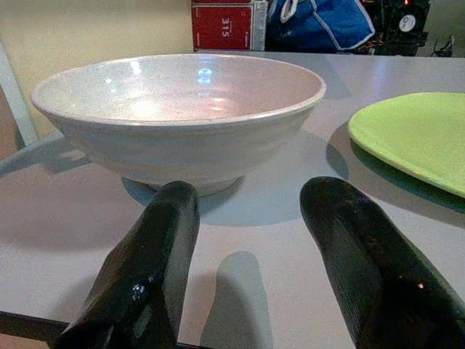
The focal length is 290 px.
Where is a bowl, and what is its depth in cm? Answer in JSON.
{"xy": [182, 109], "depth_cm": 23.6}
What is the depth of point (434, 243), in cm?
15.0
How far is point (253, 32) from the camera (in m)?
0.76
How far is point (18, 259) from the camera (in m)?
0.14
